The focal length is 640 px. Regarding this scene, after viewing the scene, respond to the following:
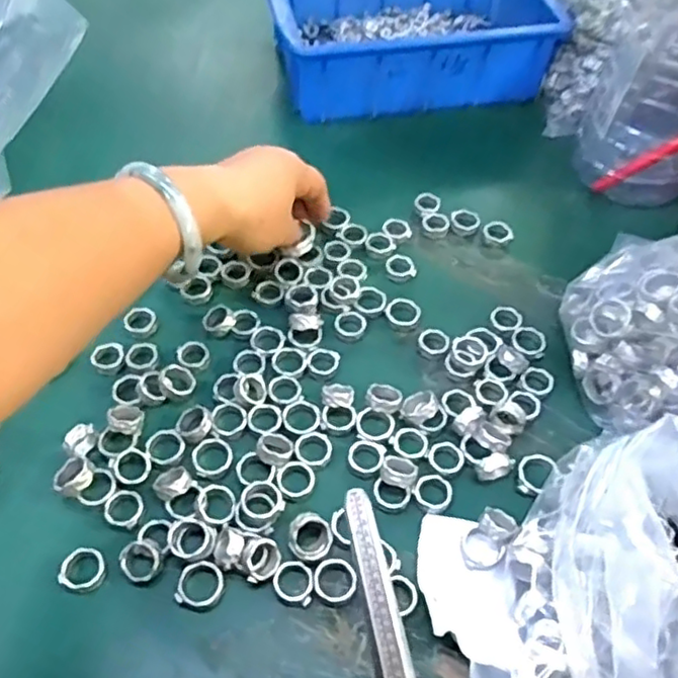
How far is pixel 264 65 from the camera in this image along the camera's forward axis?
25.55 inches

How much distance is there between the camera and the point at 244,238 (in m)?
0.383

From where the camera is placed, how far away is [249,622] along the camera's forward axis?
31.5cm

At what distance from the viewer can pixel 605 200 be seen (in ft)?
1.750

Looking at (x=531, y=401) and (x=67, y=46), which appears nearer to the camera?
(x=531, y=401)

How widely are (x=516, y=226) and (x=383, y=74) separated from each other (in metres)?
0.171

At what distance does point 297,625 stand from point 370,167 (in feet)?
1.237

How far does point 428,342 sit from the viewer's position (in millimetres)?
427

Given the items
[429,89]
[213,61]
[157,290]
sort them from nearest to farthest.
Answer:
[157,290], [429,89], [213,61]

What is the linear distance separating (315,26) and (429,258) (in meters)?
0.316

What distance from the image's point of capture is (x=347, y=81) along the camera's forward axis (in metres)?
0.547

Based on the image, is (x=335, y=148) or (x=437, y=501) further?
(x=335, y=148)

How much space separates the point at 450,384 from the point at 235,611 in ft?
0.626

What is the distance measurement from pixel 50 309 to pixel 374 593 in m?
0.181

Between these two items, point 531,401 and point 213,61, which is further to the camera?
point 213,61

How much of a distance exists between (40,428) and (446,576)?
9.47 inches

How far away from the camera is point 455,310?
44.4cm

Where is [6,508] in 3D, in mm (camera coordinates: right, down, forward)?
(-183, 93, 344)

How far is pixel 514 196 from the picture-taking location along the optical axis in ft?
1.781

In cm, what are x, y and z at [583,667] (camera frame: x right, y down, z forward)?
(10.3, 13.9, 26.9)

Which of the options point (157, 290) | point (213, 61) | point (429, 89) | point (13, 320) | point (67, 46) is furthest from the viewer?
point (213, 61)

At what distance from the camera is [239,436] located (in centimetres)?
37.7

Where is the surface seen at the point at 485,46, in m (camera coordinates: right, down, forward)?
(0.122, -0.244, 0.549)
